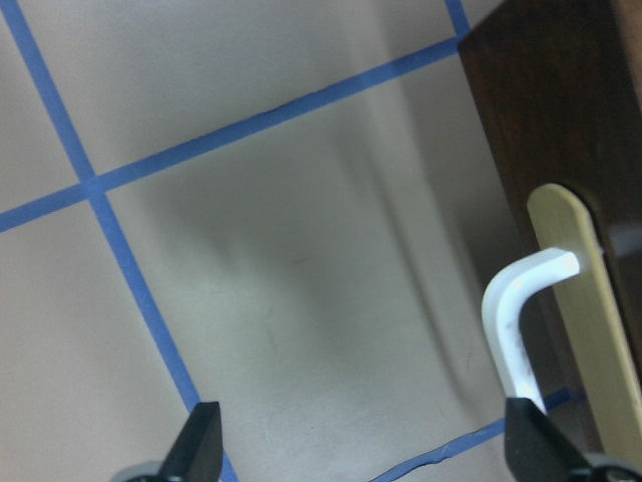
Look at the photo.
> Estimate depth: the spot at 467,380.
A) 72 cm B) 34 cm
B
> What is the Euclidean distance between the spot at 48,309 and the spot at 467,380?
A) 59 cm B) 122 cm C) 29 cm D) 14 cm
C
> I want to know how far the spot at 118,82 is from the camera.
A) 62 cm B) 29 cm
B
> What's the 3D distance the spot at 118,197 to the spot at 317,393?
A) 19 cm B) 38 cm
A
